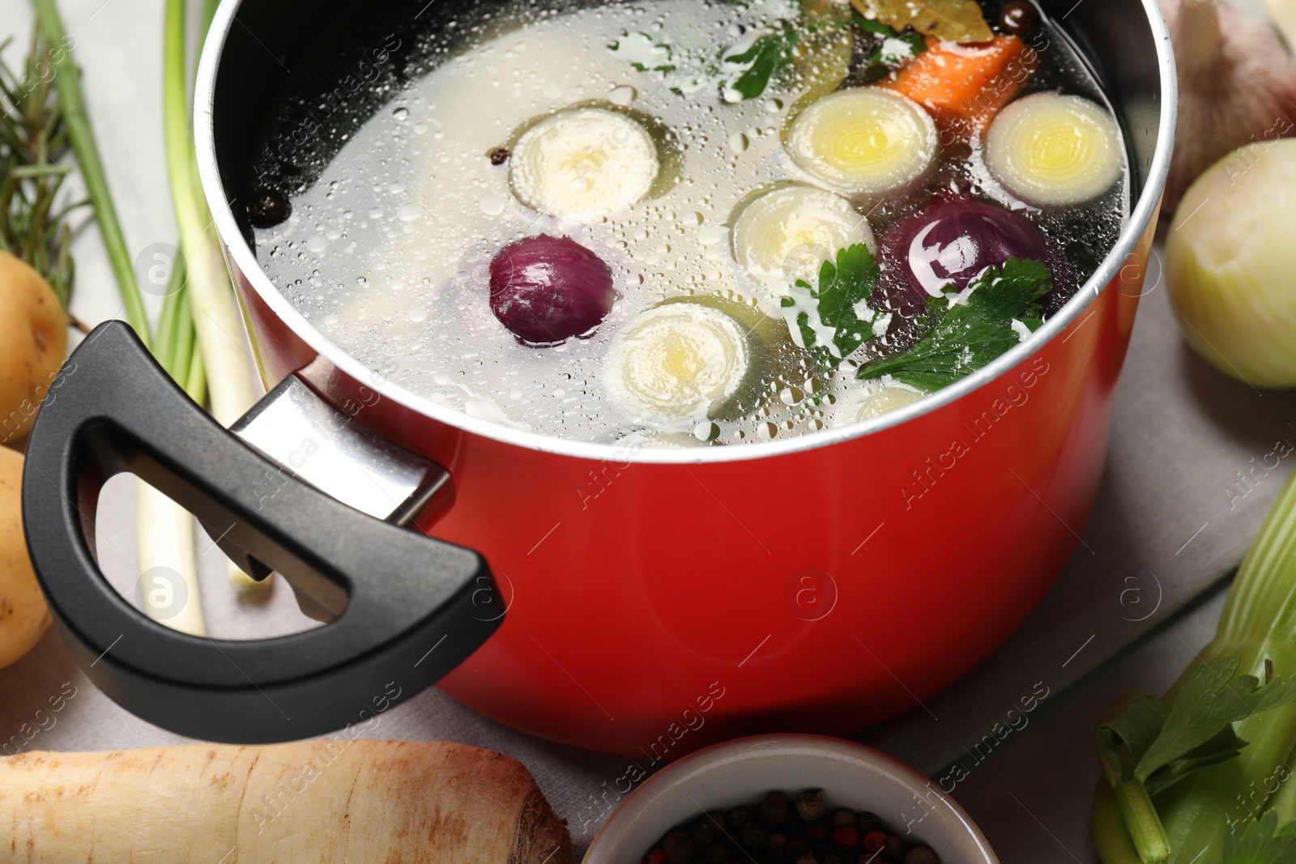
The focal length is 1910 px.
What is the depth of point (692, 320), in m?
0.40
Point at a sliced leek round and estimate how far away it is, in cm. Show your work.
Pixel: (863, 142)
Edges: (788, 138), (937, 144)
Size in the image = sqrt((937 - 788)^2 + (144 - 138)^2) = 149 px
Physical size: about 3.3 cm
Depth = focal length * physical size / size in the image = 1910 * 3.3 / 149 = 42.3 cm
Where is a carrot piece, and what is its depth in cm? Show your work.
Pixel: (965, 83)
Edges: (880, 86), (1038, 60)
Size in the image = sqrt((1038 - 880)^2 + (86 - 60)^2) = 160 px
Physical size: about 3.7 cm
Depth = focal length * physical size / size in the image = 1910 * 3.7 / 160 = 44.2 cm
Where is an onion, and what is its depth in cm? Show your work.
Pixel: (956, 245)
Edges: (881, 259), (1037, 228)
Size in the image = sqrt((1037 - 881)^2 + (259 - 228)^2) = 159 px
Physical size: about 3.4 cm
Depth = focal length * physical size / size in the image = 1910 * 3.4 / 159 = 40.8 cm
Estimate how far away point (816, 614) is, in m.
0.39
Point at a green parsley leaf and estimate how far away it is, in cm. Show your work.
Pixel: (969, 325)
Edges: (859, 377), (1047, 274)
Size in the image = sqrt((1047 - 859)^2 + (377 - 274)^2) = 214 px
Physical size: about 4.5 cm
Depth = focal length * physical size / size in the image = 1910 * 4.5 / 214 = 40.2 cm
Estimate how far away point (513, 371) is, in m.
0.40
